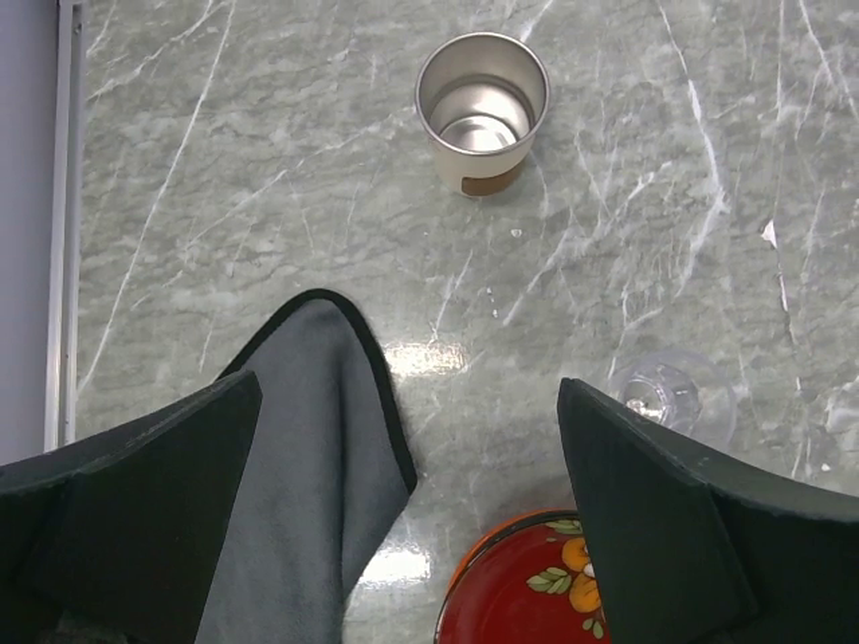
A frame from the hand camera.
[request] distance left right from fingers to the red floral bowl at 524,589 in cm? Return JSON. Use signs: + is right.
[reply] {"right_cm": 6.3}
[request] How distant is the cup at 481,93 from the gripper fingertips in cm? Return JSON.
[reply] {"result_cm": 27.2}
